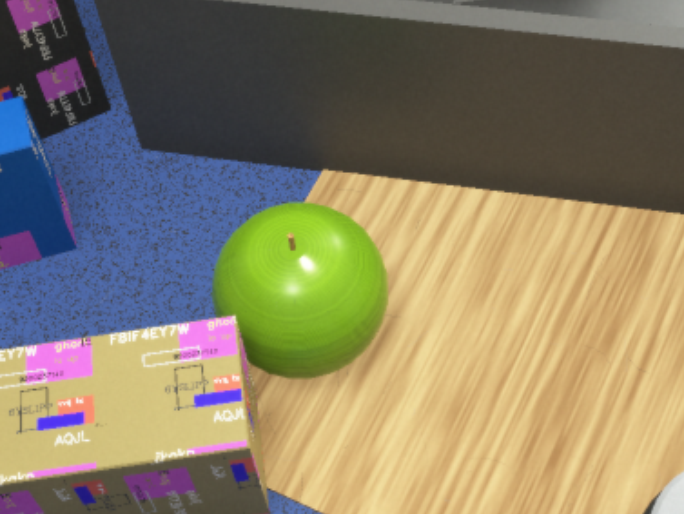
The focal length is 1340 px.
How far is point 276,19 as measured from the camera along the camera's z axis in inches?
22.26

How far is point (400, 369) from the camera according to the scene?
600 millimetres

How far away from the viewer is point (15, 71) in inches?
24.89

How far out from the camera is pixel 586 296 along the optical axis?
613 mm

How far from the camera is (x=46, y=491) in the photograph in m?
0.52

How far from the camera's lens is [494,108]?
590 mm
